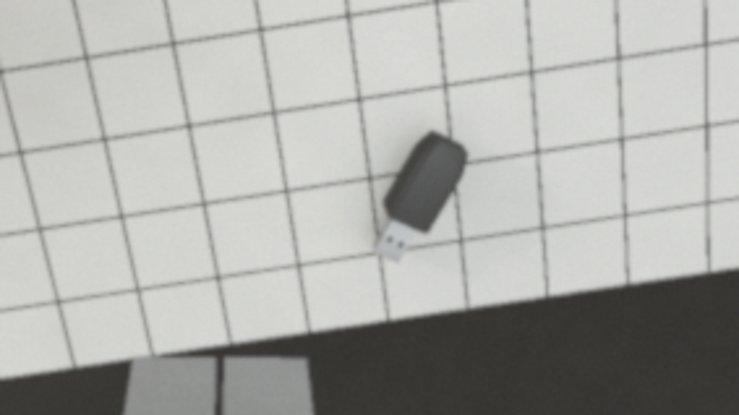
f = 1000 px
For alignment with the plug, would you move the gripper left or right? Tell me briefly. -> Should be right.
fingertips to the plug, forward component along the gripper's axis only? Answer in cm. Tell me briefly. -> 16.5 centimeters along the approach axis.
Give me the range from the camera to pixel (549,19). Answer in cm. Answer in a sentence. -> Pixel (549,19) sits about 27.4 centimeters away.
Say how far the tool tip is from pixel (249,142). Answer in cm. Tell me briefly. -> Roughly 18.3 centimeters.
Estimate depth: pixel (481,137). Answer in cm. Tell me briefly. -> 28.4 centimeters or so.
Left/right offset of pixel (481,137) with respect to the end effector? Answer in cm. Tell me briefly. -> 7.2 centimeters right to line up with pixel (481,137).
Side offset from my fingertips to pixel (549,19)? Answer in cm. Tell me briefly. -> Maybe 8.8 centimeters right.
